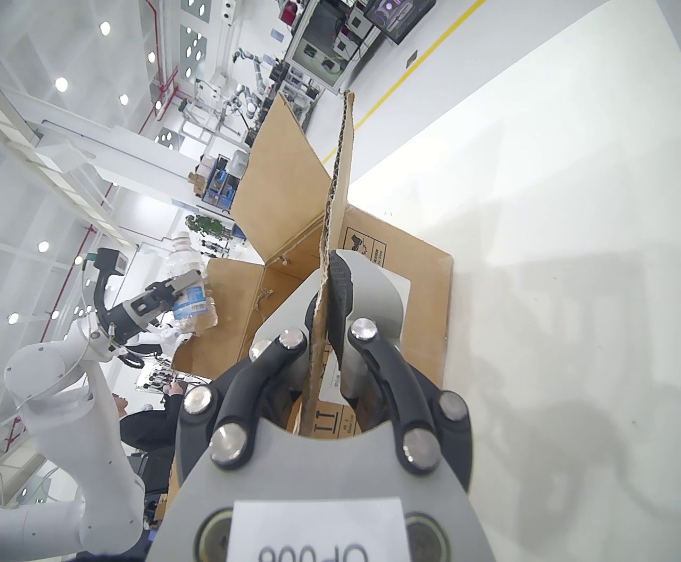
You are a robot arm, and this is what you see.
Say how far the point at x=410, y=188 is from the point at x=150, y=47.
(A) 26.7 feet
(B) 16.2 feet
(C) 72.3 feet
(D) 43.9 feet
A
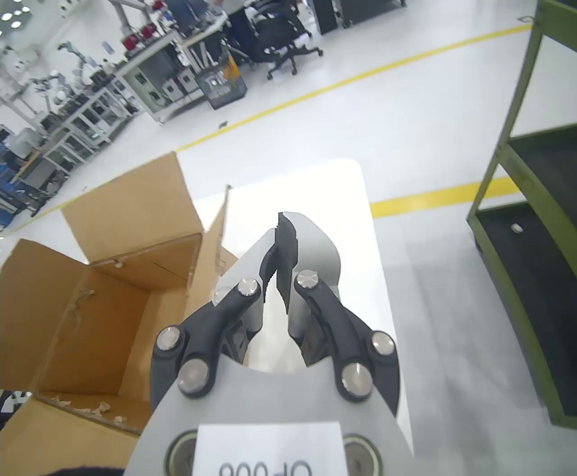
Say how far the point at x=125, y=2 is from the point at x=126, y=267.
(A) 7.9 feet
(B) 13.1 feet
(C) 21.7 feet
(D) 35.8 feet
B
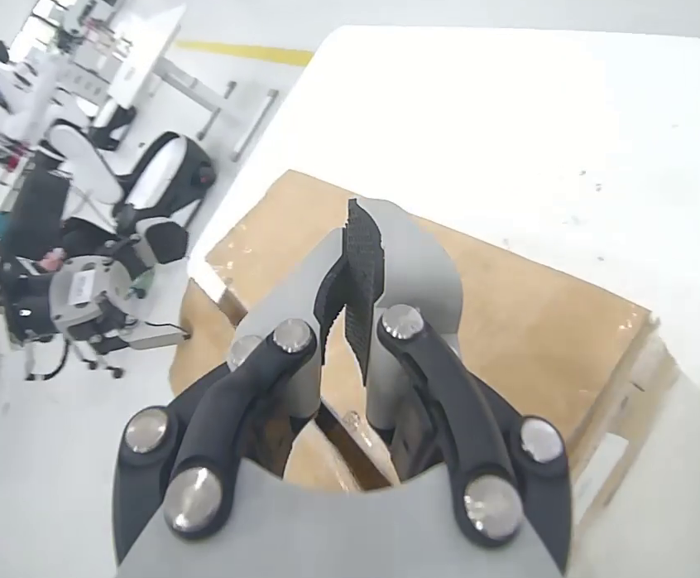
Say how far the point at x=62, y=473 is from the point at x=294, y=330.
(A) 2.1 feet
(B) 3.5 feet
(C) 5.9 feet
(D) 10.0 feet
D
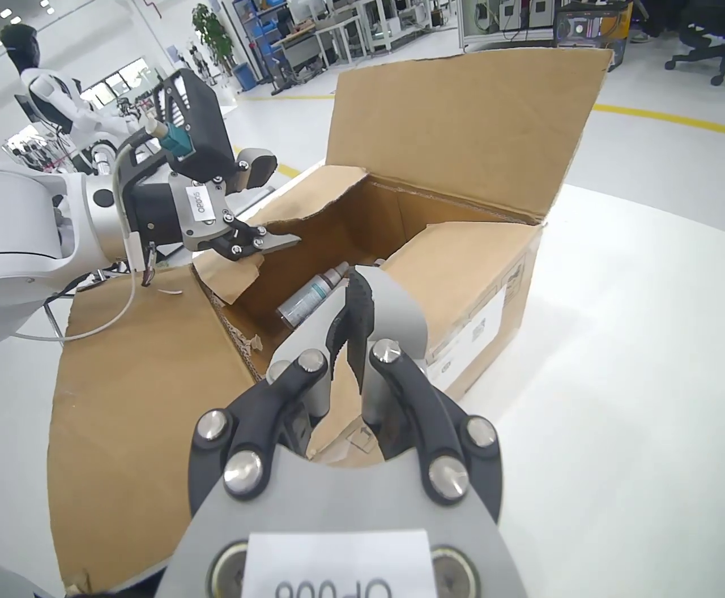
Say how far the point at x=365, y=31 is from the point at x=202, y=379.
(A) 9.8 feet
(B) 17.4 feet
B
